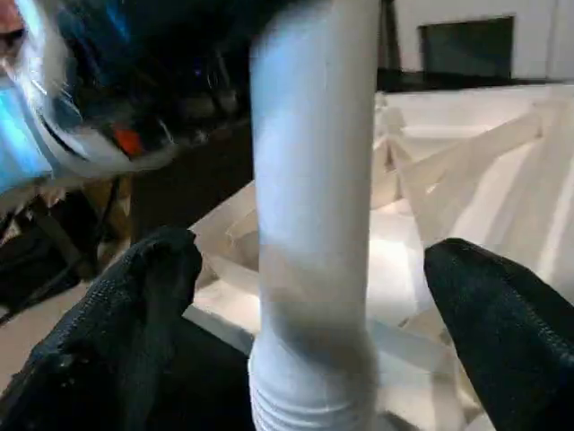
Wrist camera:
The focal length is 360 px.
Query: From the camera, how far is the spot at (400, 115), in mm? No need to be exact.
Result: 553 millimeters.
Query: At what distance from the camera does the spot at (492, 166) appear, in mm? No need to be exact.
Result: 392 millimeters.
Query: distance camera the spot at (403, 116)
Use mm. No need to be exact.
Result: 550 millimeters.
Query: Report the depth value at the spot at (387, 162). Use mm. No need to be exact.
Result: 442 millimeters.
